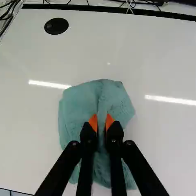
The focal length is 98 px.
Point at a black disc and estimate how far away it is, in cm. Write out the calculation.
Position in the image: (56, 26)
Edges: (44, 26), (68, 26)
Span in the image = 68 - 44 = 24 px
Real span ≈ 8.8 cm
Depth = focal length * real span / span in the image = 98 * 8.8 / 24 = 35.9 cm
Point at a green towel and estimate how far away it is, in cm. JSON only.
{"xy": [78, 102], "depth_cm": 18.6}
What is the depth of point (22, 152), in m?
0.21
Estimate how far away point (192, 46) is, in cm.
32.3
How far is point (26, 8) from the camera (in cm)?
38.7
